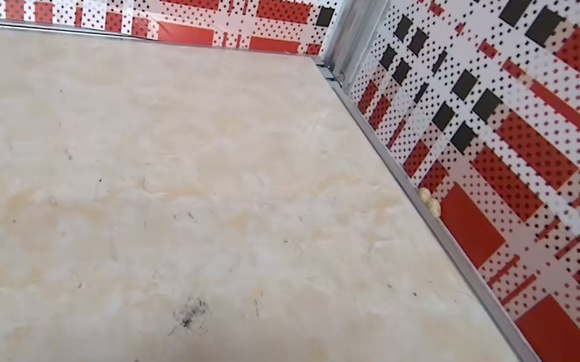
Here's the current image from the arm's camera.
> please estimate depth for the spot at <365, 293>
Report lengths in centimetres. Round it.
That's 30 cm.
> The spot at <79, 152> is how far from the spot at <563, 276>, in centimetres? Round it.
They're about 36 cm apart.
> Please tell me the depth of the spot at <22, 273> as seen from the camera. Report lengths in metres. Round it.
Roughly 0.21 m.
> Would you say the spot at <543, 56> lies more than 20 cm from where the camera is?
yes
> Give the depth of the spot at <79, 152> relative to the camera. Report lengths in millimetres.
292 mm, roughly.
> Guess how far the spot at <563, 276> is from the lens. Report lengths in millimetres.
Its depth is about 348 mm.
